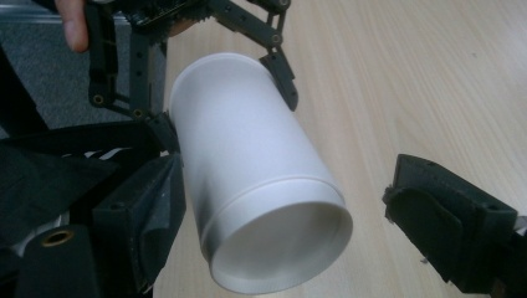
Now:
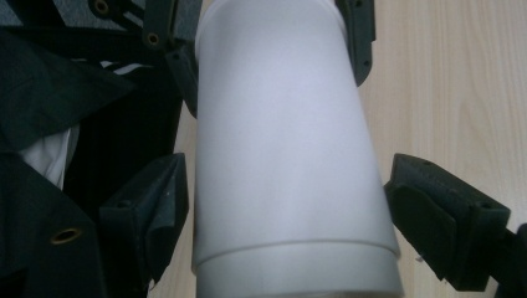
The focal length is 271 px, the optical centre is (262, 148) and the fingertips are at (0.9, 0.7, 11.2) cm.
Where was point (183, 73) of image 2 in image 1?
[163, 132]
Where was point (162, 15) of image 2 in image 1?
[142, 96]
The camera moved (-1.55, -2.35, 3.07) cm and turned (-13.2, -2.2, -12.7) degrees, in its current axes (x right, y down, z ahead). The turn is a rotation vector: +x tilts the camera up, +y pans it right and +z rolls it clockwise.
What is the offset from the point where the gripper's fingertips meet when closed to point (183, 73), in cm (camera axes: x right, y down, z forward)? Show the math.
In image 1: (163, 132)
Lens distortion: small
With the camera's turn undone = (163, 132) rotated by (13.2, 2.2, 12.7) degrees = (183, 47)
Shift in y = 47 - 73 = -26 px
Pixels from centre = 47 - 148 = -101 px
Depth = (focal length × move down - pixels from centre × move ahead) / shift = (271 × (-2.35) - (-101) × 3.07) / (-26) = (-636.85 - (-310.07)) / (-26) = -326.78 / (-26) = 12.6 cm
Right of the camera = (x - centre x) × depth / focal length = (183 - 262) × 12.6 / 271 = -3.7 cm
Down from the camera = (y - centre y) × depth / focal length = (73 - 148) × 12.6 / 271 = -3.5 cm
Offset = (right, down, depth) - fingertips = (-3.7, -3.5, 12.6) - (0.9, 0.7, 11.2) = (-4.6, -4.2, 1.4) cm
Between the fingers? no
